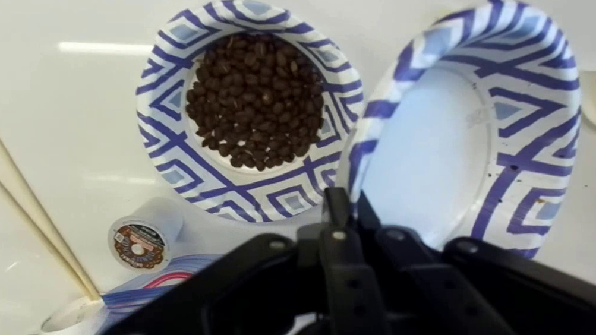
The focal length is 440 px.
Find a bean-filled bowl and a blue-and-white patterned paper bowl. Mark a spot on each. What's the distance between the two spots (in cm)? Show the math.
Bean-filled bowl: pixel (251, 100), depth ≈ 29.8 cm
Blue-and-white patterned paper bowl: pixel (246, 195), depth ≈ 31.7 cm
Difference across the image ≈ 6.6 cm
Depth difference = 31.7 − 29.8 = 1.9 cm
Straight-line distance = √(difference across the image² + depth difference²) = √(6.6² + 1.9²) = 6.9 cm
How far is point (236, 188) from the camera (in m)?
0.320
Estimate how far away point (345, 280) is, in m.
0.098
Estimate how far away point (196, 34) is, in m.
0.272
